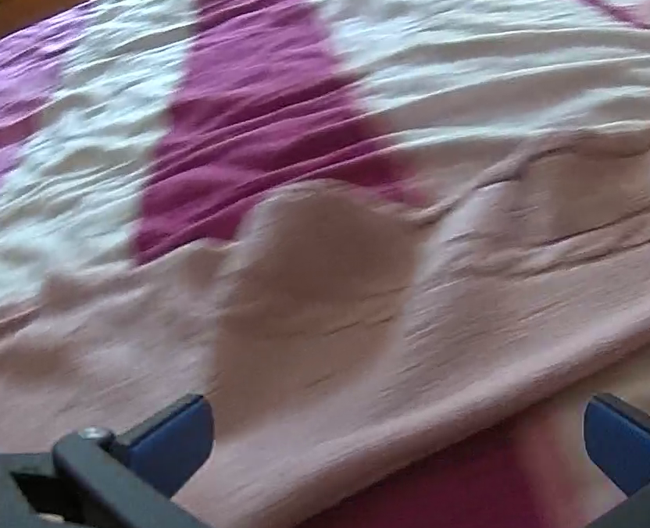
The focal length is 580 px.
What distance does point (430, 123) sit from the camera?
0.33 metres

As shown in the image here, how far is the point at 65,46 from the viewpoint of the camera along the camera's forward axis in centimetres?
103.1

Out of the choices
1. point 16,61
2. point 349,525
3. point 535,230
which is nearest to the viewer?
point 349,525

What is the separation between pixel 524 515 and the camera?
0.485 ft

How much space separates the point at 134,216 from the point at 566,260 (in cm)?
31.0

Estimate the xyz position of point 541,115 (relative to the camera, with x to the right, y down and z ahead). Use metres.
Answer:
(0.118, -0.082, 0.297)

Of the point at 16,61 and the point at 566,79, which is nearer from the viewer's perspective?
the point at 566,79

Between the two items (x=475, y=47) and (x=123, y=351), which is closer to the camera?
(x=123, y=351)

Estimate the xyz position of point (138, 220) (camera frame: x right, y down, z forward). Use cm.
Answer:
(-13.6, -3.1, 40.7)

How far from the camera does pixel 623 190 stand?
0.732 feet

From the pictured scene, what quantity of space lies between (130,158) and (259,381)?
1.146ft

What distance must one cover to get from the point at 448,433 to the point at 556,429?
33 millimetres

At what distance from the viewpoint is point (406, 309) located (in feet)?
0.73

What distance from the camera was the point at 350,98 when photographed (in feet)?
1.31

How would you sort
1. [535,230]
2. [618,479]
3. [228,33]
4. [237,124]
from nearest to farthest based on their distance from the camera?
1. [618,479]
2. [535,230]
3. [237,124]
4. [228,33]

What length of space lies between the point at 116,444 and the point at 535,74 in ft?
1.03

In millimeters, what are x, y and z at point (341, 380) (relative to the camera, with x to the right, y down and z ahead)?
(5, 43, 210)

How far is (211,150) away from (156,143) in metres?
0.10

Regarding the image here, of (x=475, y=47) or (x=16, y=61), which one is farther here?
(x=16, y=61)

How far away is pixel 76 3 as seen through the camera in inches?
81.63

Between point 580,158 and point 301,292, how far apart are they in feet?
0.43

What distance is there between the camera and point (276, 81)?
1.595 ft

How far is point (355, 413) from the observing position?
18.9 centimetres
